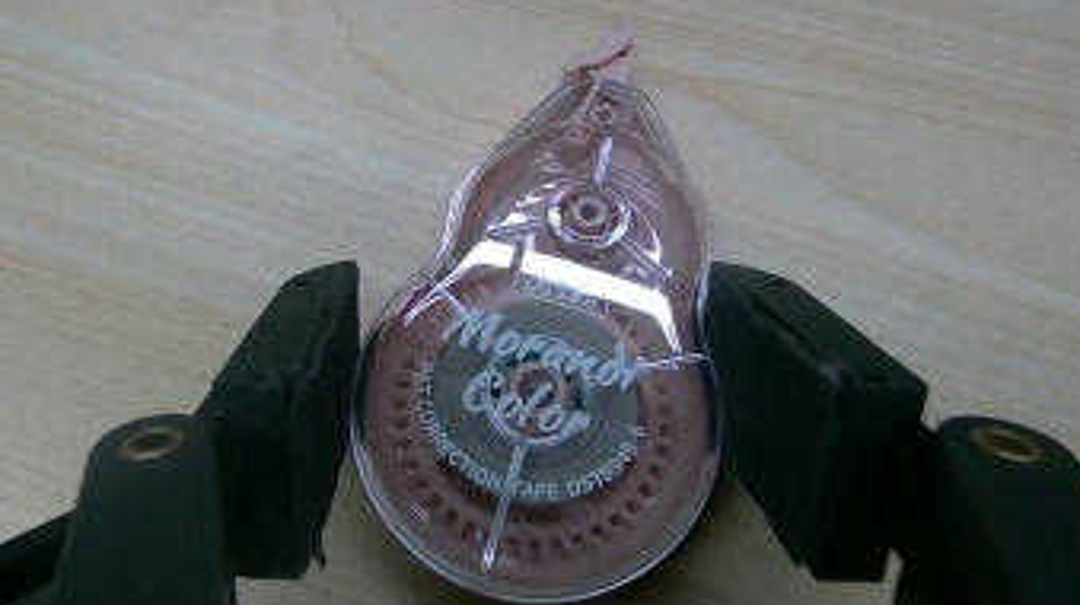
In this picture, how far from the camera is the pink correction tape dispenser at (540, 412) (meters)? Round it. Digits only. 0.08
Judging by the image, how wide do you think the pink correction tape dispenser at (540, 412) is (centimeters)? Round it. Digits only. 4
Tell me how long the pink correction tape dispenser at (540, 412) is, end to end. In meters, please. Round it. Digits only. 0.06
